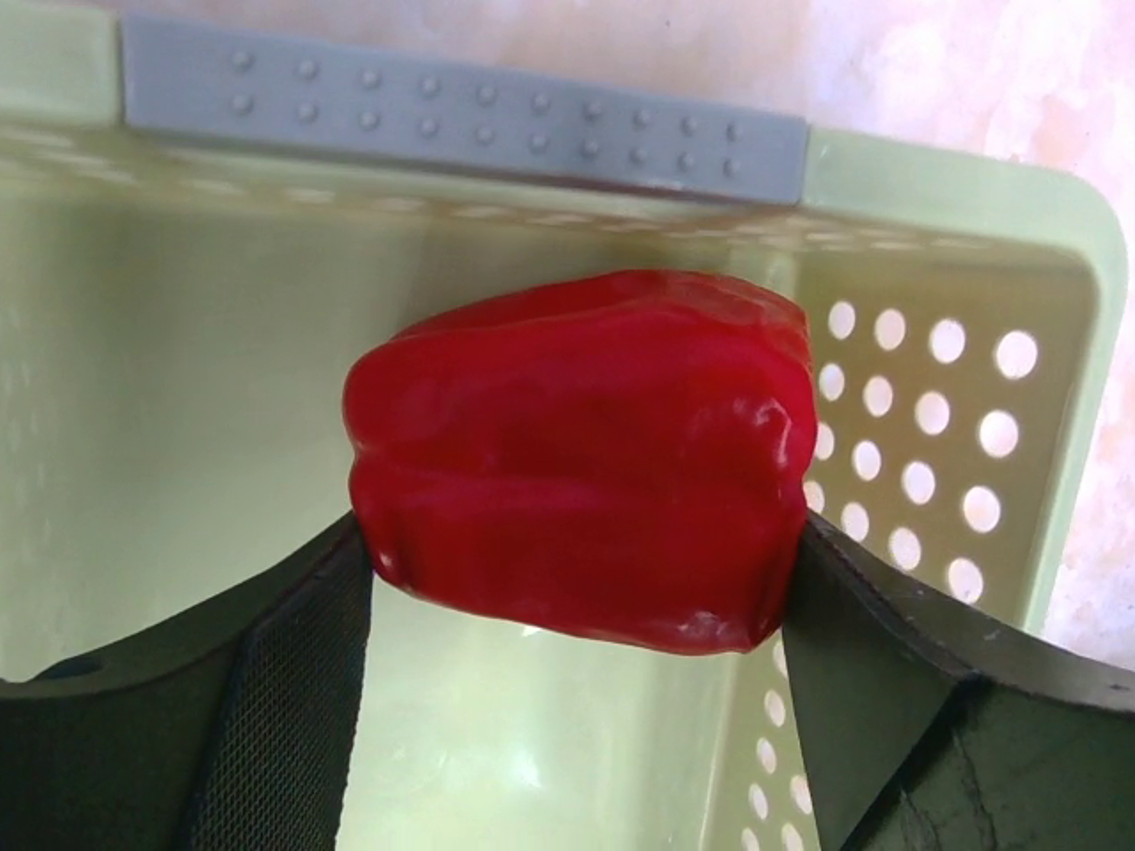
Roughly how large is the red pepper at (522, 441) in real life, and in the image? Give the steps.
Actual size ≈ 7.0 cm
Edge pixels: (346, 419), (800, 478)
Size in pixels = √((800 - 346)² + (478 - 419)²) = 458 px
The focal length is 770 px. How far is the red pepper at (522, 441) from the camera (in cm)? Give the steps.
Depth = focal length × actual size / size in pixels = 770 × 7.0 / 458 = 11.8 cm
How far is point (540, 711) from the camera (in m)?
0.207
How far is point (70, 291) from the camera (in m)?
0.146
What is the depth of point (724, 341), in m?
0.110
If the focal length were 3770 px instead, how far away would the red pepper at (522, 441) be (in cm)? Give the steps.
Depth = focal length × actual size / size in pixels = 3770 × 7.0 / 458 = 57.6 cm
